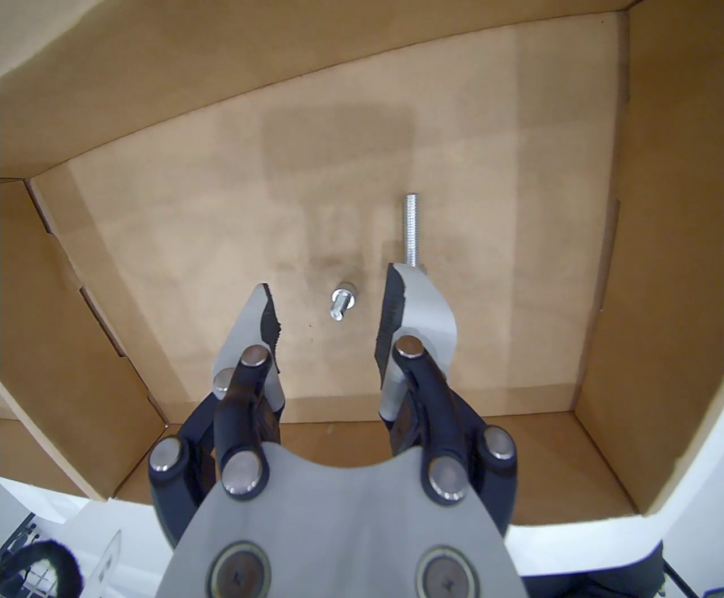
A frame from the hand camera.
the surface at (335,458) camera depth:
17cm
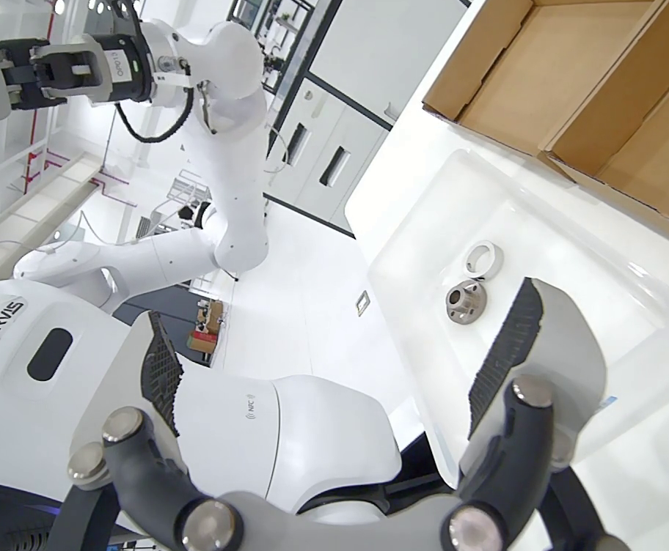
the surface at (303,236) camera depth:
373cm
